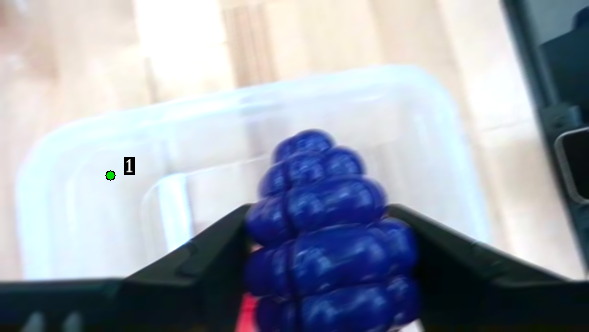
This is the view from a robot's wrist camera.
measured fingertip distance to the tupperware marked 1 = 122 millimeters
